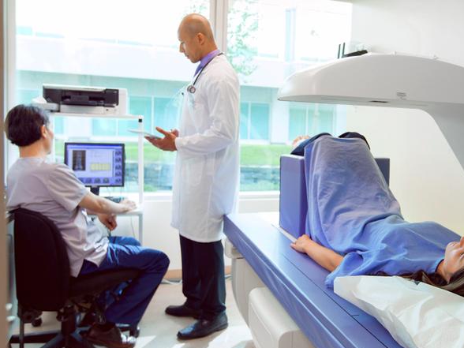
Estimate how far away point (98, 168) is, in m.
2.930
